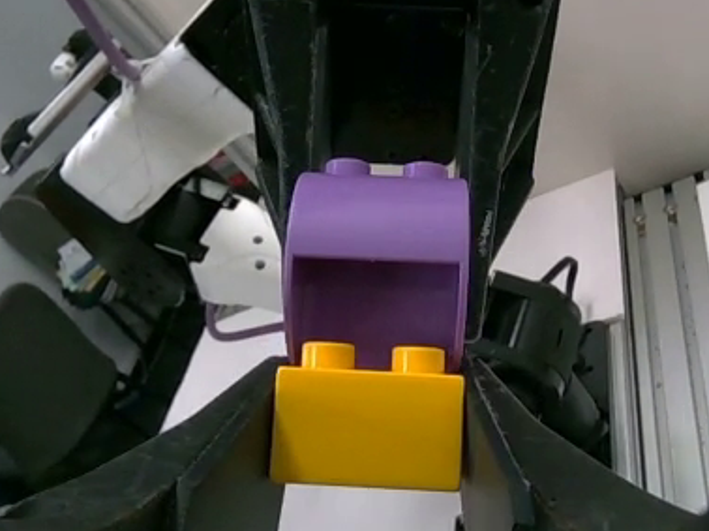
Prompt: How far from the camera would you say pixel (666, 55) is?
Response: About 0.625 metres.

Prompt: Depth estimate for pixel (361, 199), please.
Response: About 0.132 metres.

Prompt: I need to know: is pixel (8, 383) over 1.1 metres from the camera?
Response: Yep.

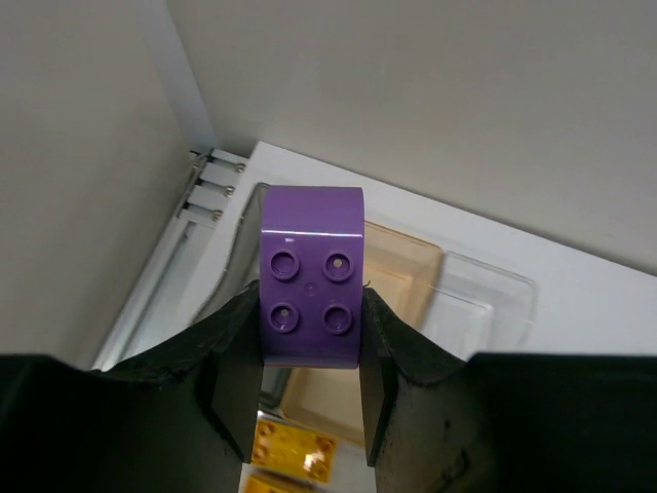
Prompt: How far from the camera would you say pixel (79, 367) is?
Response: About 0.331 metres.

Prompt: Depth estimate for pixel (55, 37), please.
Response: About 0.220 metres.

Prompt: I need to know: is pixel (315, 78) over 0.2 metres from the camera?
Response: Yep.

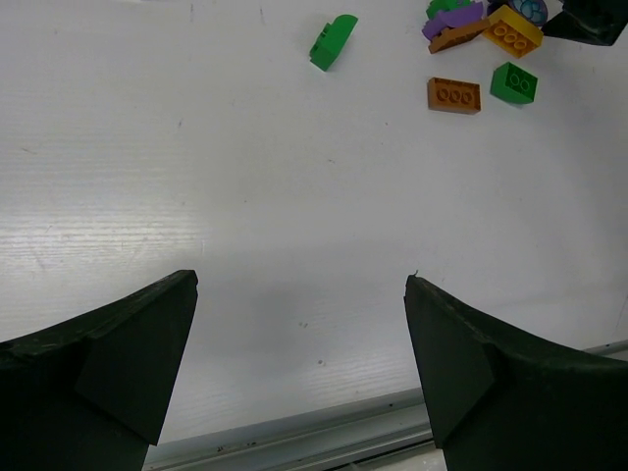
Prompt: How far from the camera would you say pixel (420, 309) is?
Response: About 0.127 metres.

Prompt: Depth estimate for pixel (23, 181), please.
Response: About 0.294 metres.

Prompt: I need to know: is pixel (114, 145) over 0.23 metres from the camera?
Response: Yep.

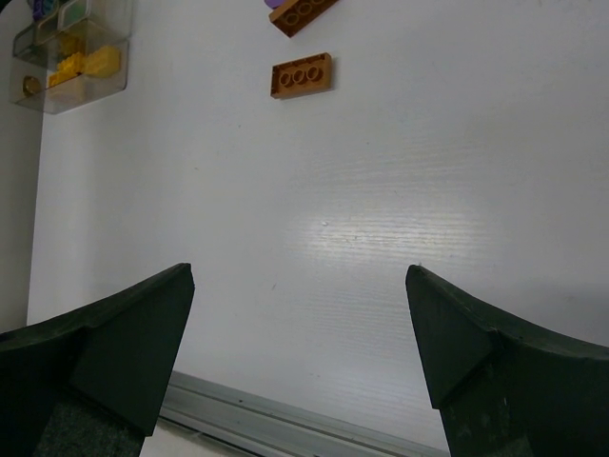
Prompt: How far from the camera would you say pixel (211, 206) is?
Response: About 0.423 metres.

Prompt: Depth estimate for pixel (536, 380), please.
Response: About 0.062 metres.

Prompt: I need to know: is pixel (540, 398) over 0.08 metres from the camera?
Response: Nope.

